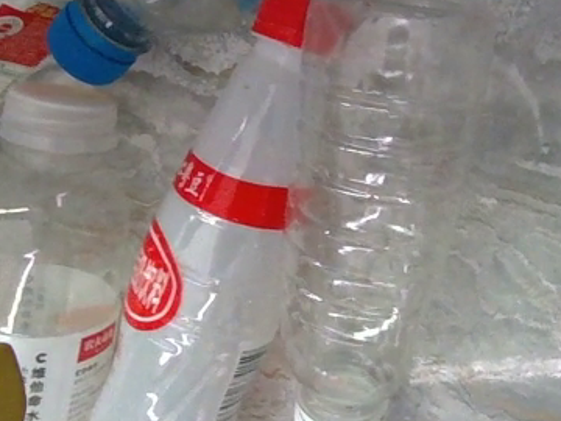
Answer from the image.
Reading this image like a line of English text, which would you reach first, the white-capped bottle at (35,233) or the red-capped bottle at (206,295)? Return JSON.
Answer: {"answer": "the white-capped bottle"}
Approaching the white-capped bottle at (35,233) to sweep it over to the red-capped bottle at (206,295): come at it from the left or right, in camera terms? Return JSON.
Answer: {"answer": "left"}
